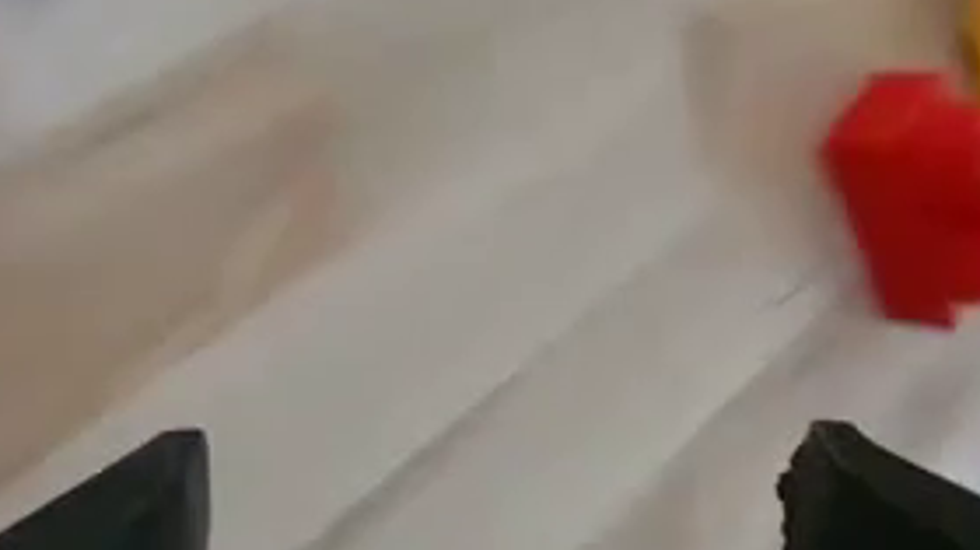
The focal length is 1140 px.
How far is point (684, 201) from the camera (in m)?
0.26
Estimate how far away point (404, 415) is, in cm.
21.6
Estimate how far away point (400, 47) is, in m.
0.21
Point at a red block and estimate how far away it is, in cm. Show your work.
Position in the image: (922, 145)
Edges: (900, 75), (972, 302)
Apparent size = √((972 - 900)² + (302 - 75)²) = 238 px
True size ≈ 6.1 cm
Distance = focal length · true size / apparent size = 1140 · 6.1 / 238 = 29.2 cm
